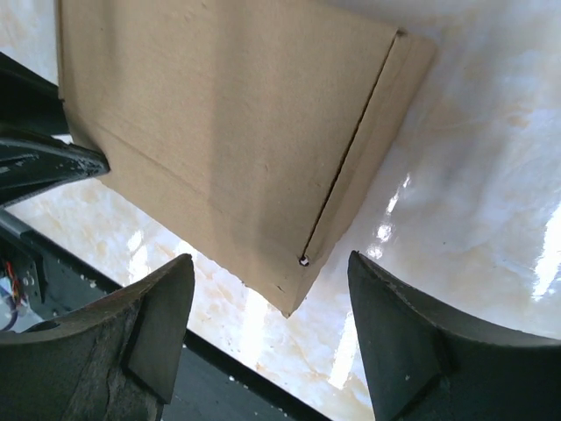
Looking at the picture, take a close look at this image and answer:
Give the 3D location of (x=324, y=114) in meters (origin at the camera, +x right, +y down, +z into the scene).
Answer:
(0.016, -0.035, 0.120)

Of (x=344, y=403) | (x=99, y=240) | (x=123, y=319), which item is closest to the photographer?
(x=123, y=319)

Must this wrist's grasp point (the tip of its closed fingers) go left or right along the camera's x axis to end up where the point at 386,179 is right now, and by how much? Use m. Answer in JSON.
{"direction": "right", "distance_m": 0.056}

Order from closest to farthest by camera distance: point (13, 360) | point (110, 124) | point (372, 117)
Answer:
point (13, 360) < point (372, 117) < point (110, 124)

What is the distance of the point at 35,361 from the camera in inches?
1.93

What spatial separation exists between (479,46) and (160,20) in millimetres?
131

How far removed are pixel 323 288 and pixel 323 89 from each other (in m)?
0.127

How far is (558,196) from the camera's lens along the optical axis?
0.443 ft

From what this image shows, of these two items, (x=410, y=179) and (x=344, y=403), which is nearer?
(x=410, y=179)

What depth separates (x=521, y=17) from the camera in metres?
0.125

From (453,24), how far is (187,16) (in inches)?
4.23

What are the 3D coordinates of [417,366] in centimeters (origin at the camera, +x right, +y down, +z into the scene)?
(3.1, 3.5, 7.7)

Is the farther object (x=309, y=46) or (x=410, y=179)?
(x=410, y=179)

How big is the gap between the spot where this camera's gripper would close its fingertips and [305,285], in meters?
0.023

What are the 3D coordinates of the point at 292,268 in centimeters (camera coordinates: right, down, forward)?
(0.5, 2.5, 15.3)

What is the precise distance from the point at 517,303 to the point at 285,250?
0.109 metres

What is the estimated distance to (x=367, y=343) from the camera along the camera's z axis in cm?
11.7

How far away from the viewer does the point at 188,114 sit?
0.504ft

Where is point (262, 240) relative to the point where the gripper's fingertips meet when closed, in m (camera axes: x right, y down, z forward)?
(-0.004, -0.008, 0.006)

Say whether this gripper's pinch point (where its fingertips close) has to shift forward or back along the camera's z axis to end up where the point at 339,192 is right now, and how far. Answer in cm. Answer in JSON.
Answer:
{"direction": "back", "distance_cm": 2.0}

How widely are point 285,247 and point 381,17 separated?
0.109m

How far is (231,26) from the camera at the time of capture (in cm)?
12.9

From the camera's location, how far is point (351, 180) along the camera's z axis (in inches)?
4.96

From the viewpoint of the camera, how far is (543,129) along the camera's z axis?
0.132 metres

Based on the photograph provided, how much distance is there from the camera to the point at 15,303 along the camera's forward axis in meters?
0.468

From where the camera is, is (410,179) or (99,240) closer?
(410,179)

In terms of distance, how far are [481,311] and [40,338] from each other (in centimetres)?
17.5
